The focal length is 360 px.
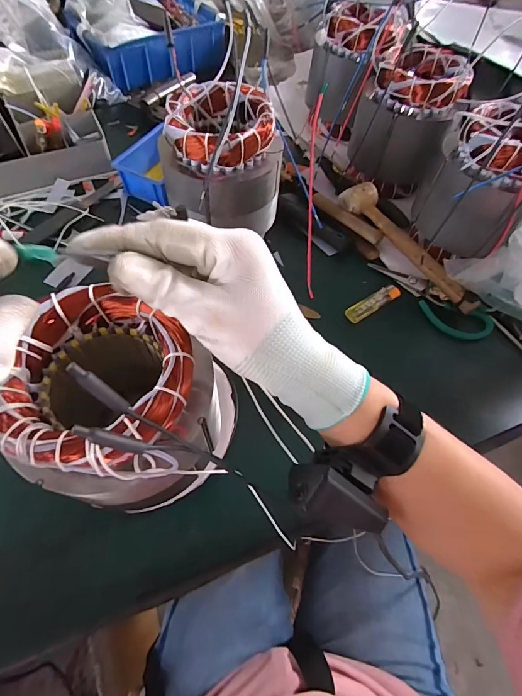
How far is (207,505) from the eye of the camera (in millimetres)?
373

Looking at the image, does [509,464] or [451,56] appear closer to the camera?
[451,56]

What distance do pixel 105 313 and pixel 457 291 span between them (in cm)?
44.6

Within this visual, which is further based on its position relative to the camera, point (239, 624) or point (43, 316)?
point (239, 624)

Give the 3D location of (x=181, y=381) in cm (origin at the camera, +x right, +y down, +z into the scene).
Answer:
(-5.2, 2.2, 23.7)

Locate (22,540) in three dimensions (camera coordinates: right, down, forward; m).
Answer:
(-0.205, 0.165, 0.310)

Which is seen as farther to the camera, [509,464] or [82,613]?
[509,464]

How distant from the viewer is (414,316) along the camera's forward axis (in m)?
0.57

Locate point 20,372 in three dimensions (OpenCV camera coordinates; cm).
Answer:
(-16.5, 1.7, 24.7)

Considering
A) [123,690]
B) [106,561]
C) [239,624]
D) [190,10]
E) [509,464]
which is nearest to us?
[106,561]

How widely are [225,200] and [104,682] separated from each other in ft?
2.32

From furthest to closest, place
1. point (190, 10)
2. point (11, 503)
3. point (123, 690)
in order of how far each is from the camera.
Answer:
point (190, 10) → point (123, 690) → point (11, 503)

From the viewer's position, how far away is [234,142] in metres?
0.40

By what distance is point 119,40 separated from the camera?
0.71 m

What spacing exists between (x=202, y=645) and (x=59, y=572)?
24.6 cm

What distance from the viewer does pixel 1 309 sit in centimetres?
13.6

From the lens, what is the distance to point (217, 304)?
0.626ft

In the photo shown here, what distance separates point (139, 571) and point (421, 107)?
694 millimetres

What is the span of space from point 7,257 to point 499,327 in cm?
56.8

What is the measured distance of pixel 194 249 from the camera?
0.622 feet

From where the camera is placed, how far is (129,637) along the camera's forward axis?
22.27 inches

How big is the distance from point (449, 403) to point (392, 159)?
403mm

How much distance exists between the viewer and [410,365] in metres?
0.57
